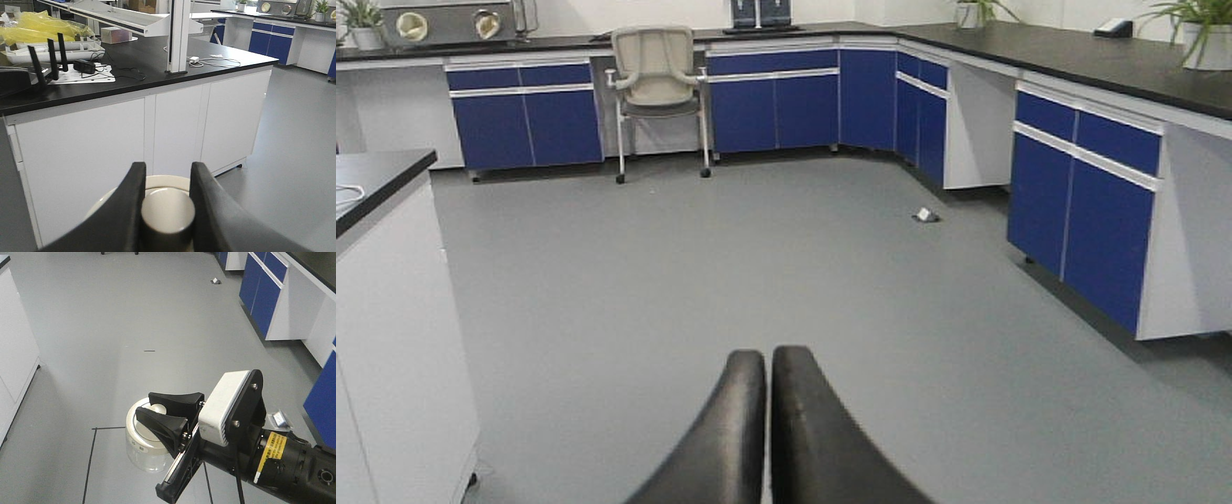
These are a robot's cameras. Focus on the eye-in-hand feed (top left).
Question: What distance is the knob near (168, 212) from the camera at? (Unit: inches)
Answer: About 3.7 in

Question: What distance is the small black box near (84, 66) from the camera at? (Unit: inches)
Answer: About 44.6 in

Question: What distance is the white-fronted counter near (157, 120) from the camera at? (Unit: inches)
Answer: About 48.5 in

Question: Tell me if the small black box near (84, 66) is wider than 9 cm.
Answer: No

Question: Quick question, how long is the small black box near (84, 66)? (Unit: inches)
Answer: About 4.0 in

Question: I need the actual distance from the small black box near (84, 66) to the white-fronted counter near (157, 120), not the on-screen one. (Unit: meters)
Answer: About 0.404 m

